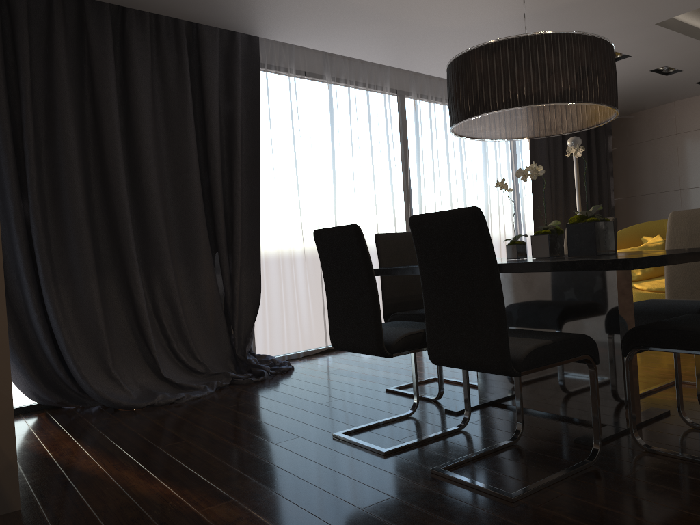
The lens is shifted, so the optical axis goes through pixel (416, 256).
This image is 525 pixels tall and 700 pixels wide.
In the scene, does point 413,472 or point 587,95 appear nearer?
point 413,472

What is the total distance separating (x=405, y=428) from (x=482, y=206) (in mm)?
4375

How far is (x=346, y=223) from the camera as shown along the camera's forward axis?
5.54 metres

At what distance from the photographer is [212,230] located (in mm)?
4566

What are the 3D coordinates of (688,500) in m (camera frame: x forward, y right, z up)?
(1.87, 0.85, -0.76)

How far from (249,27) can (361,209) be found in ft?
6.36

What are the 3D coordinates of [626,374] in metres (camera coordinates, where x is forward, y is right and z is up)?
(2.37, 0.83, -0.46)

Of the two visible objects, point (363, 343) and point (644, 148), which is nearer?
point (363, 343)

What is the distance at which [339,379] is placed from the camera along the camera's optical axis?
4.10 m

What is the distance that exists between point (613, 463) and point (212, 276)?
320cm

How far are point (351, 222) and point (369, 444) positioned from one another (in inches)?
125

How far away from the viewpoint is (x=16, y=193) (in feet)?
11.6

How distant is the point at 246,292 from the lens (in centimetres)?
465

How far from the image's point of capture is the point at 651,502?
188 cm

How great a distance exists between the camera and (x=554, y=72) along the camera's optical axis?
2540 mm

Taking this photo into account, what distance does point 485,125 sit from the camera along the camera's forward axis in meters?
2.91

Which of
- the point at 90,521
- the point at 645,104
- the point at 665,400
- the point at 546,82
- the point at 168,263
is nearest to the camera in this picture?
the point at 90,521

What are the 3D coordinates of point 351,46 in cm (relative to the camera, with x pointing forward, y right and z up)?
(477, -51, 167)

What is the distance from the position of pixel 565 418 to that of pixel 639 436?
1.63 feet

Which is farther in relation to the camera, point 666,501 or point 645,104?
point 645,104

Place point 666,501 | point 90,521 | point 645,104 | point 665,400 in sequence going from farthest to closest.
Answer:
point 645,104 > point 665,400 > point 90,521 > point 666,501

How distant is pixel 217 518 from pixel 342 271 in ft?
3.53

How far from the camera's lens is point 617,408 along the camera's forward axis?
8.54 feet
